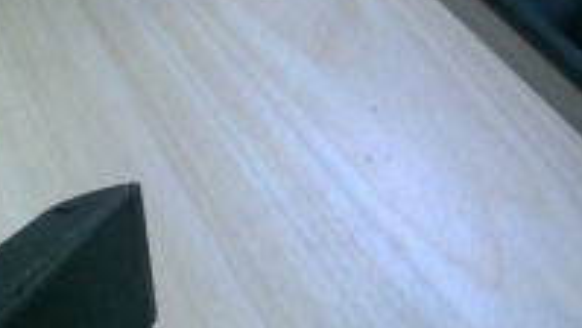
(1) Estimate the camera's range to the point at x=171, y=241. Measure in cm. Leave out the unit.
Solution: 16
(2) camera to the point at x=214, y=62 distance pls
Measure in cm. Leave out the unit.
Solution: 19
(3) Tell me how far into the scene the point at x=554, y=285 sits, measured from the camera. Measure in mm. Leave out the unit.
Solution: 135
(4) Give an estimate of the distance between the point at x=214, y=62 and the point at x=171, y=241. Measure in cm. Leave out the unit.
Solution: 6
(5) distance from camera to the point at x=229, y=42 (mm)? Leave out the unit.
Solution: 190
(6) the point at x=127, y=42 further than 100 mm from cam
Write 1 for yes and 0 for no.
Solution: 1
